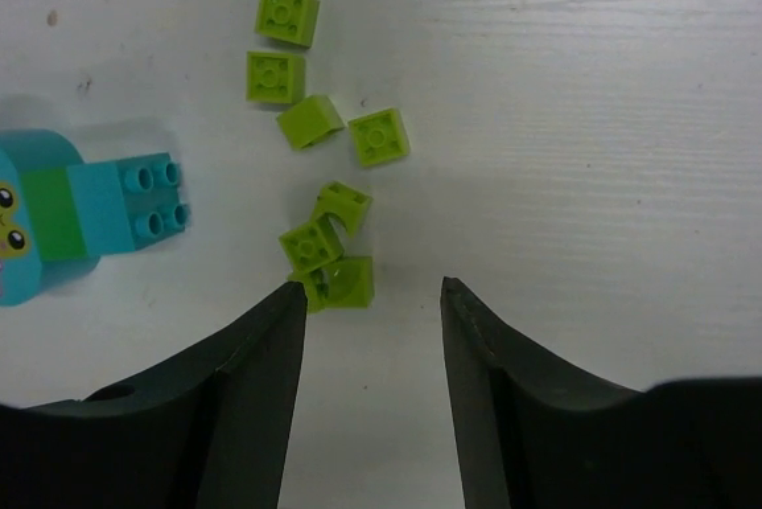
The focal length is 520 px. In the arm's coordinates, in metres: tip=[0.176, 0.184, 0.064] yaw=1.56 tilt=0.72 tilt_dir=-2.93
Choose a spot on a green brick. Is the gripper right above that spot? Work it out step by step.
Green brick: pixel (381, 139)
Where the gripper would land: (399, 254)
Gap right in the picture ≈ -0.003 m
Gap up in the picture ≈ 0.042 m
Picture right, in the arm's axes = (cos(yaw), sin(yaw)) = (cos(1.56), sin(1.56)) = (0.011, 1.000)
Picture up, in the arm's axes = (-sin(yaw), cos(yaw)) = (-1.000, 0.011)
Move = gap right × picture right + gap up × picture up = -0.003 × (0.011, 1.000) + 0.042 × (-1.000, 0.011) = (-0.042, -0.003) m
Goal = tip + move = (0.176, 0.184) + (-0.042, -0.003) = (0.134, 0.181) m
Distance to move = √((-0.042)² + (-0.003)²) = 0.042 m
Lined up (within 0.02 m)? 0.042 ≥ 0.02, so no
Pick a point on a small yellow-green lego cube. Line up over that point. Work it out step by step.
Small yellow-green lego cube: pixel (275, 73)
Where the gripper would land: (399, 254)
Gap right in the picture ≈ -0.038 m
Gap up in the picture ≈ 0.065 m
Picture right, in the arm's axes = (cos(yaw), sin(yaw)) = (cos(1.56), sin(1.56)) = (0.011, 1.000)
Picture up, in the arm's axes = (-sin(yaw), cos(yaw)) = (-1.000, 0.011)
Move = gap right × picture right + gap up × picture up = -0.038 × (0.011, 1.000) + 0.065 × (-1.000, 0.011) = (-0.065, -0.037) m
Goal = tip + move = (0.176, 0.184) + (-0.065, -0.037) = (0.111, 0.147) m
Distance to move = √((-0.065)² + (-0.037)²) = 0.075 m
Already lined up (within 0.02 m)? 0.075 ≥ 0.02, so no
